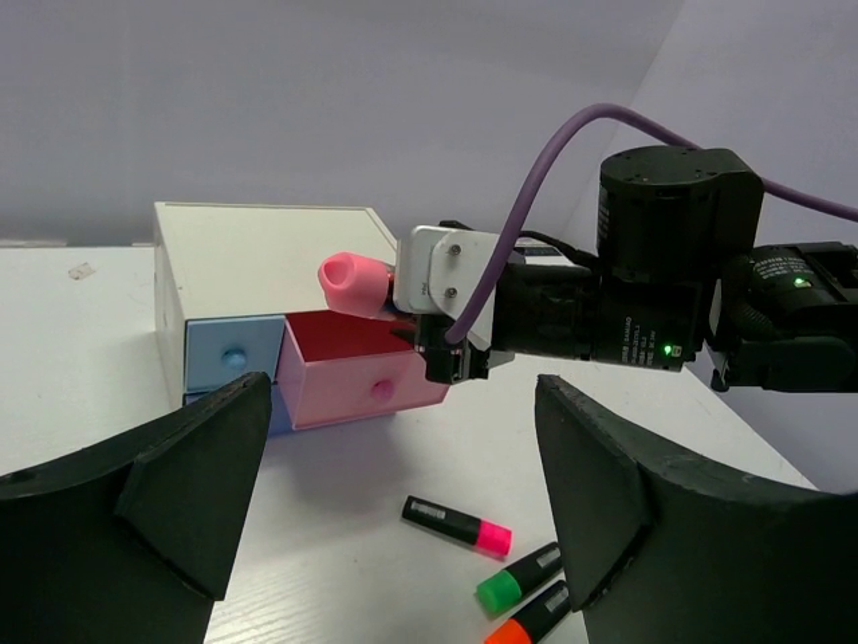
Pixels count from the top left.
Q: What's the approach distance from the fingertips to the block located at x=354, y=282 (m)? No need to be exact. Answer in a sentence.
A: The forward distance from the fingertips along the gripper's axis to the block located at x=354, y=282 is 0.16 m.
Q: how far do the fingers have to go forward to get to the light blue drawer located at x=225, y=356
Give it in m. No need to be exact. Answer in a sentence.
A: The approach-axis offset between the TCP and the light blue drawer located at x=225, y=356 is 0.17 m.
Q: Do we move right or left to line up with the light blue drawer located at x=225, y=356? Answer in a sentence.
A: Measured against the claw, the light blue drawer located at x=225, y=356 lies left.
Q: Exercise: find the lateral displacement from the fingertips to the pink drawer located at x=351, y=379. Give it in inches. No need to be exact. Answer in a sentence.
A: Centering the tool tip on the pink drawer located at x=351, y=379 calls for a sideways translation of 2 in to the left.
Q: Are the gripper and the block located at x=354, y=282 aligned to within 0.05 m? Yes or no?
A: no
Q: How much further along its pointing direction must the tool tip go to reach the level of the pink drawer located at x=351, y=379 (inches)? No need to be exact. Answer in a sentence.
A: Moving straight along its axis, the tool tip reaches the level of the pink drawer located at x=351, y=379 after 6 in.
